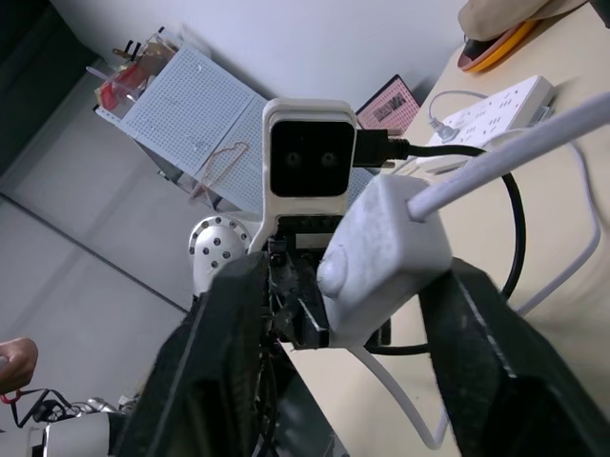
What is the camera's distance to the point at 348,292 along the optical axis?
8.7 centimetres

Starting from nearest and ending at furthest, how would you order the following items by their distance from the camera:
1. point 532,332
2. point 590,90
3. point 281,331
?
point 532,332 < point 281,331 < point 590,90

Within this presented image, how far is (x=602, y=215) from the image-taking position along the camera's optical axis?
0.259m

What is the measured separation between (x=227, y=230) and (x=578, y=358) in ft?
0.821

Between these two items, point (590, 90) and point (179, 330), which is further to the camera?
point (590, 90)

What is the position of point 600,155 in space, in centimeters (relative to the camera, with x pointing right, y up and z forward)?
(23.3, 5.6, 28.8)

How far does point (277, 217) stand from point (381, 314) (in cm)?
11.9

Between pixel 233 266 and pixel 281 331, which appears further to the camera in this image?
pixel 281 331

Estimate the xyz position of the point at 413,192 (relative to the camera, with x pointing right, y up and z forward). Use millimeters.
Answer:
(24, 7, 79)

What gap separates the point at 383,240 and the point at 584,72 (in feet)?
1.466

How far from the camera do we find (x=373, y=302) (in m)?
0.085

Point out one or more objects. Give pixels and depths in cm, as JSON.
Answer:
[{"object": "switch", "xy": [380, 257], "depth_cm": 7.5}]

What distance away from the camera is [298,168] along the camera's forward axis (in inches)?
7.45

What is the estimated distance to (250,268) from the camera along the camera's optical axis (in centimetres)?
8.2

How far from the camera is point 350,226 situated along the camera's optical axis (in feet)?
0.291

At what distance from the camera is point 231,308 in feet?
0.229

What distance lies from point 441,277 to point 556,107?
41.7 cm

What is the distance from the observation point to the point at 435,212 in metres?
0.077
